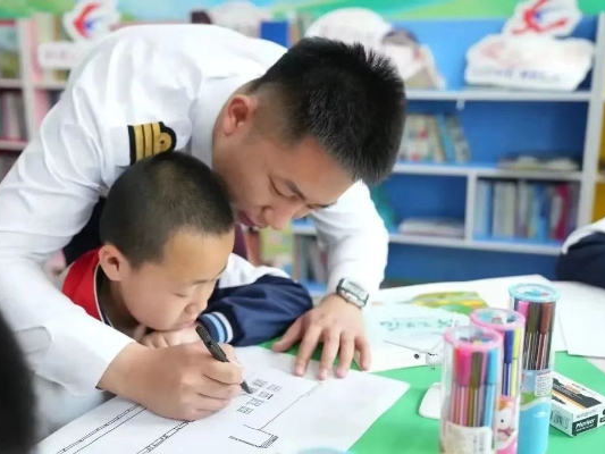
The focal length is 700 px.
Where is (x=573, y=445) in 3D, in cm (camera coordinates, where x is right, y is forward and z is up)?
(32, 83, -26)

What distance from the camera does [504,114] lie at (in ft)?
9.55

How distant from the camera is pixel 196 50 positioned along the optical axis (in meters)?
1.24

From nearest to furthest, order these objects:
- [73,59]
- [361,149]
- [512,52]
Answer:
[361,149]
[512,52]
[73,59]

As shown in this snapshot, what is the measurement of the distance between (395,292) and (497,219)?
5.59ft

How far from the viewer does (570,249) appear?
1.45 m

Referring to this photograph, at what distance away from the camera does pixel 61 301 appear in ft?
3.26

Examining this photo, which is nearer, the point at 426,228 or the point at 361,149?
the point at 361,149

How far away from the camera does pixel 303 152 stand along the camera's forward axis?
1048 mm

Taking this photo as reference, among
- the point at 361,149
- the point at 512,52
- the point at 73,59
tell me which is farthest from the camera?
the point at 73,59

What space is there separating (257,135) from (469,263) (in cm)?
222

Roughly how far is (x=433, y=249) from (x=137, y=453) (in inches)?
98.2

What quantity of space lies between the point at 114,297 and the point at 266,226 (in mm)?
271

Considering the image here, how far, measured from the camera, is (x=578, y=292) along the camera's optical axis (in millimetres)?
1356

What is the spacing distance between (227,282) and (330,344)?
26 centimetres

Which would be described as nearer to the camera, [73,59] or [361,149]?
[361,149]

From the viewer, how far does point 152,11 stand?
10.8 ft

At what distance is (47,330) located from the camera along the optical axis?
0.95 metres

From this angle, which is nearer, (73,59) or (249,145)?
(249,145)

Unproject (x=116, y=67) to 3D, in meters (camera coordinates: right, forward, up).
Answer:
(-0.31, 1.16, 0.27)

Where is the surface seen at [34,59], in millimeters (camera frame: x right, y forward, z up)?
(-1288, 3340, 805)

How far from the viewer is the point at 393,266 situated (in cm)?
324

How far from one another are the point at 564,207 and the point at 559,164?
0.21 meters
